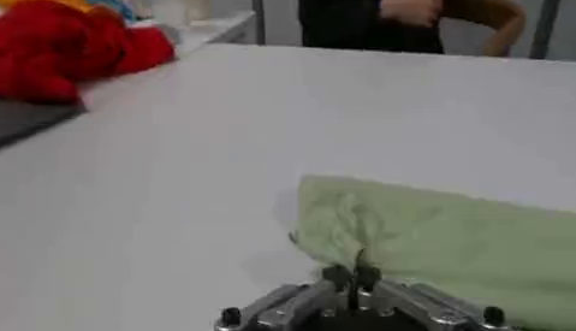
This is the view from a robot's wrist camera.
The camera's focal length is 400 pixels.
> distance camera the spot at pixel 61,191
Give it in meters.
Close to 0.322 m.
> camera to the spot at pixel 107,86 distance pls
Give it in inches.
I'd say 20.6 in.
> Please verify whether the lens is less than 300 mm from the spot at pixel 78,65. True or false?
false
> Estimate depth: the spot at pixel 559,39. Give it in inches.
The depth is 62.7 in.
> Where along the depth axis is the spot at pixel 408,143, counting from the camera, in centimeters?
It's about 33.4 cm away.
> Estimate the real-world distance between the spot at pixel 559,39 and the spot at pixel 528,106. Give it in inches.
63.1 in or so.
